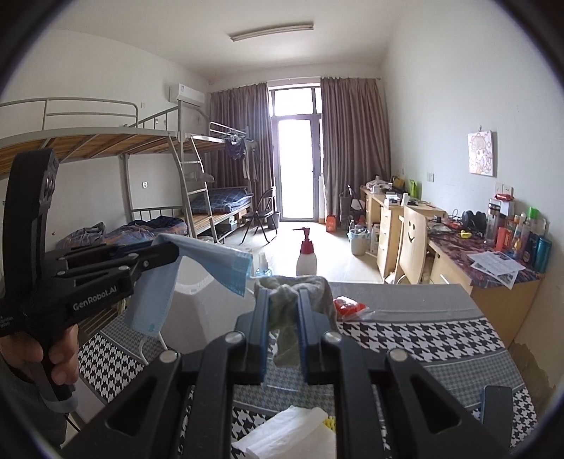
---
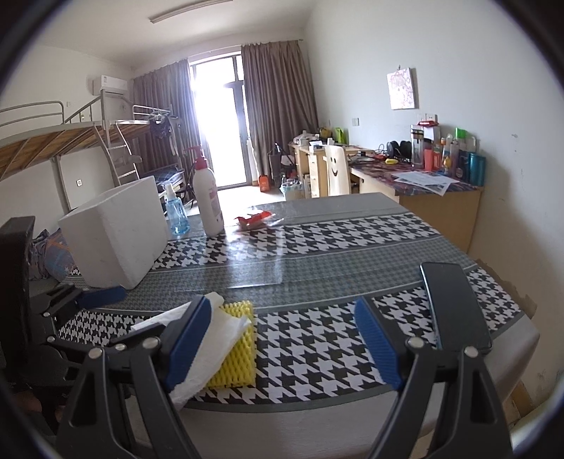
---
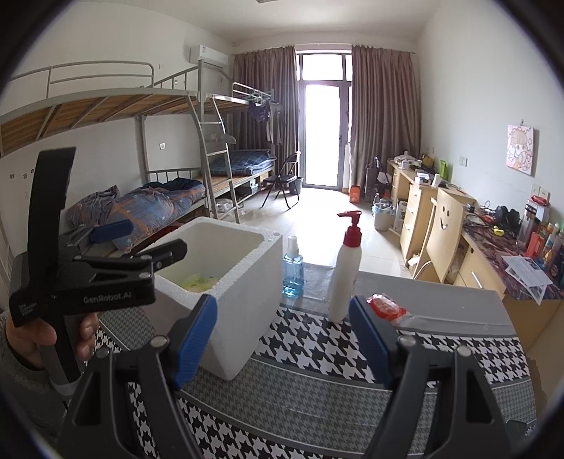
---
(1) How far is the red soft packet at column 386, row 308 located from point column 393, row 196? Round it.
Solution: 8 ft
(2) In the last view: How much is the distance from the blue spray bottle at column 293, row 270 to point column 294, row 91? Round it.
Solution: 12 ft
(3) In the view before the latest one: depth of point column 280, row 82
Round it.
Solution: 10 ft
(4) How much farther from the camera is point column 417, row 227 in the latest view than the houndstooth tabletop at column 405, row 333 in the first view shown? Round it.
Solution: 4 ft
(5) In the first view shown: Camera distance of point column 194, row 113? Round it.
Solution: 11 ft
